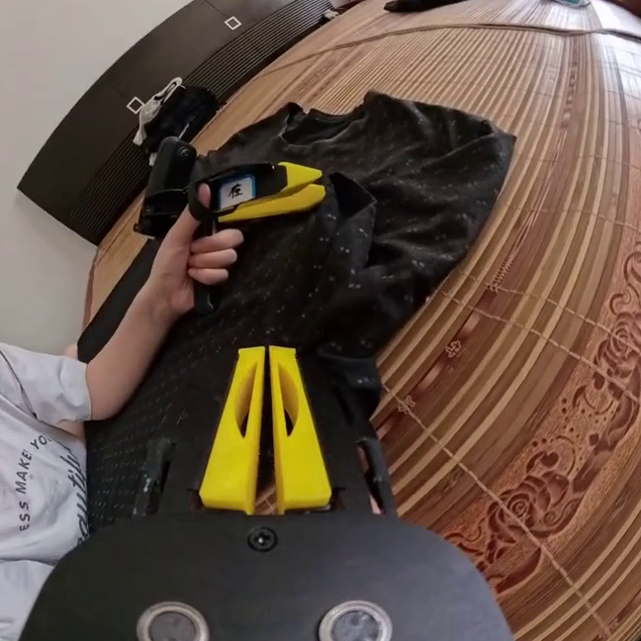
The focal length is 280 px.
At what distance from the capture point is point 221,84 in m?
1.190

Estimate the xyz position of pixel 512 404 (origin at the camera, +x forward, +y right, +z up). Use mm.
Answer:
(126, 102, -42)

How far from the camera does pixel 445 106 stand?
26.6 centimetres

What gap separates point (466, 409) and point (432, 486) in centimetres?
4.6

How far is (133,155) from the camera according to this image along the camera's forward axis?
1.133m

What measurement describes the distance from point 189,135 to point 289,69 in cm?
49.2

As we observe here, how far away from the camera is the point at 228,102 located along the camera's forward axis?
36.77 inches

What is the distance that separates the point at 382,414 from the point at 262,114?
0.726 metres

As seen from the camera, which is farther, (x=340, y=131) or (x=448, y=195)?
(x=340, y=131)

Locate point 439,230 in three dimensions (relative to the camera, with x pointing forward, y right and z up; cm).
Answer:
(20.7, 9.6, 6.9)

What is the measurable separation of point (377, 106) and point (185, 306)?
0.355 meters

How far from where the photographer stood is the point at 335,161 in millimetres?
324

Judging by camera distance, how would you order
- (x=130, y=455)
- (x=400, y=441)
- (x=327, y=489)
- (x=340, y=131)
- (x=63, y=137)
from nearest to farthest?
(x=327, y=489), (x=400, y=441), (x=130, y=455), (x=340, y=131), (x=63, y=137)

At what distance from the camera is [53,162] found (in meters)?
0.898

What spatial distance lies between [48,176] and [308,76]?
58.81 inches

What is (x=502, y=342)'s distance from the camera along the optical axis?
0.150m

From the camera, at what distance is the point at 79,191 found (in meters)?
1.055

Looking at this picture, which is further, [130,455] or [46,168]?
[46,168]

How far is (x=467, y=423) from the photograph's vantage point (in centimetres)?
14.1

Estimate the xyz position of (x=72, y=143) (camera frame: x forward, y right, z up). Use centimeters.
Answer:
(91.6, -128.2, 97.4)

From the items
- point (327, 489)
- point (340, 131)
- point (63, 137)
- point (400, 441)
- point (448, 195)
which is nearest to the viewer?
point (327, 489)

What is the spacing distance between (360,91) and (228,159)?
1.005 ft

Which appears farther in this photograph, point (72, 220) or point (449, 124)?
point (72, 220)
